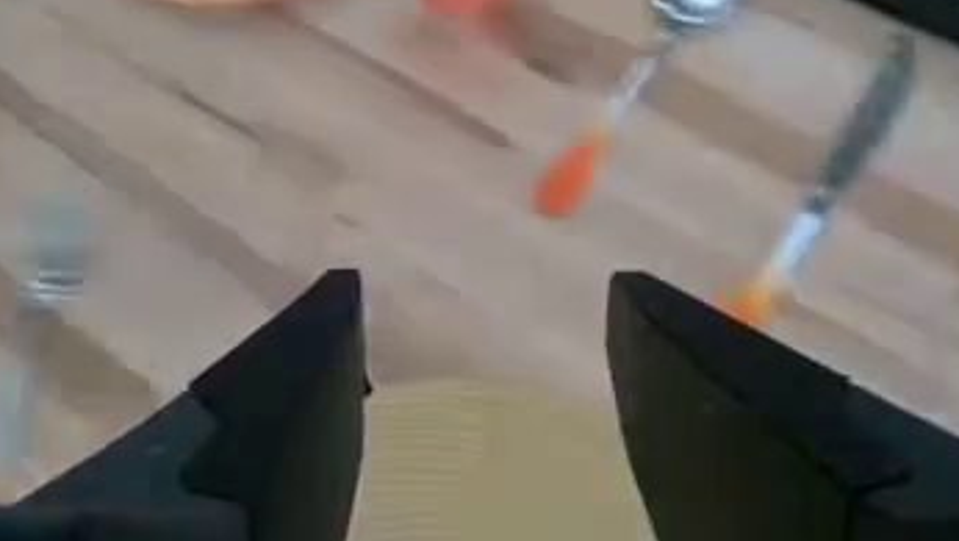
<question>How far should I advance the hand so its fingertips are level with the point at 497,520? (in mm)</question>
<answer>238</answer>
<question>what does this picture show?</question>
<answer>a robot gripper over a wooden surface with some blurry, utensil-like objects scattered around.</answer>
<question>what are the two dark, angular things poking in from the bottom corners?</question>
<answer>they're the fingers of the gripper.</answer>
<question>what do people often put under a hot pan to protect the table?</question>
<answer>a trivet</answer>
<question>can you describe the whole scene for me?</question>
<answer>it's a blurry view past two dark gripper fingers, looking at a light wooden surface with brown streaks. a few slim utensil-like things with orange ends and silver parts are lying on it, and there's something pale and see-through on the left. a yellowish ribbed surface shows between the fingers at the bottom.</answer>
